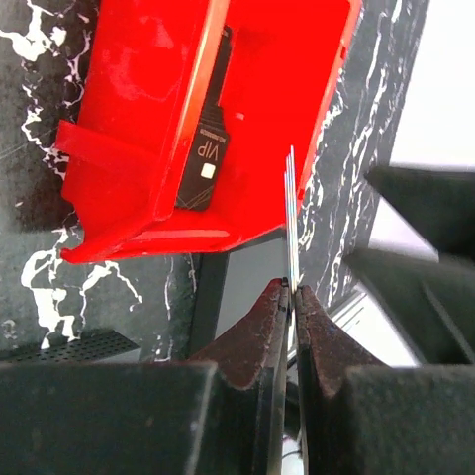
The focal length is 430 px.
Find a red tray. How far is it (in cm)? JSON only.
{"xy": [125, 143], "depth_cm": 18.0}
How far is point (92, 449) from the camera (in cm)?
3.0
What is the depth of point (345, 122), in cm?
47.5
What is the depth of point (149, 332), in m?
0.32
